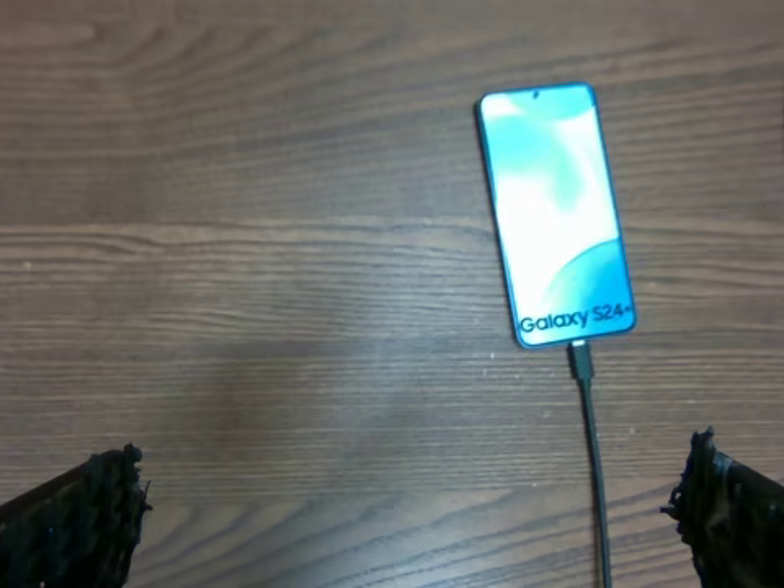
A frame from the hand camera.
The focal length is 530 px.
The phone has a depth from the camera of 32.1 cm.
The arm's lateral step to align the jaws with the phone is 10.2 cm right.
